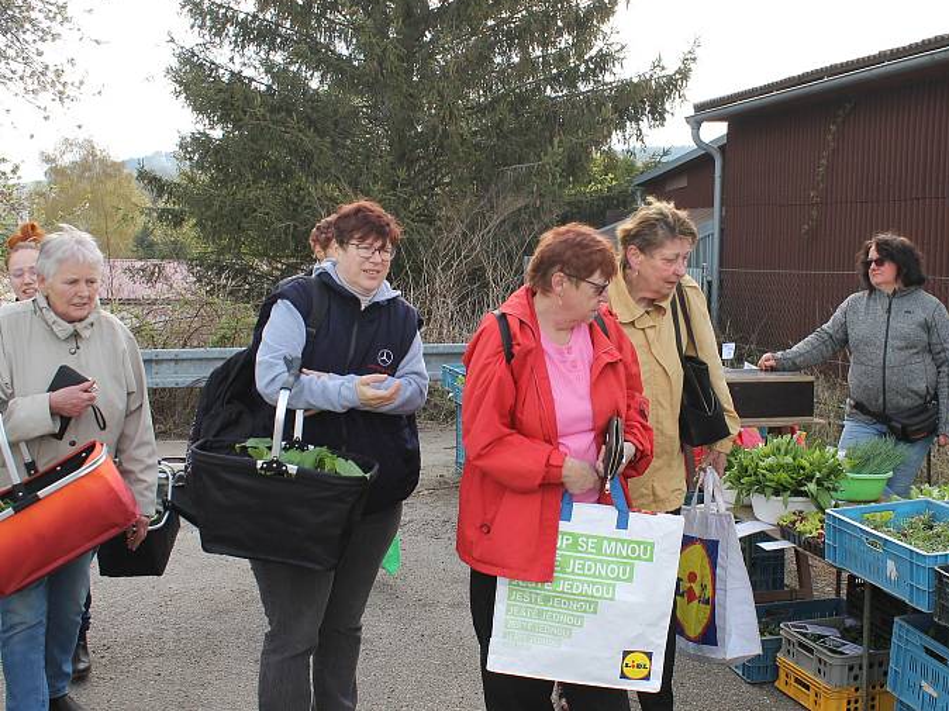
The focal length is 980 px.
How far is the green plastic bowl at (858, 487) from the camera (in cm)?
459.0
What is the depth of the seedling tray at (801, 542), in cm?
424.6
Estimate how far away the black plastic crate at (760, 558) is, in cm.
519.1
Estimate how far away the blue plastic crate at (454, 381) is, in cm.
833.6
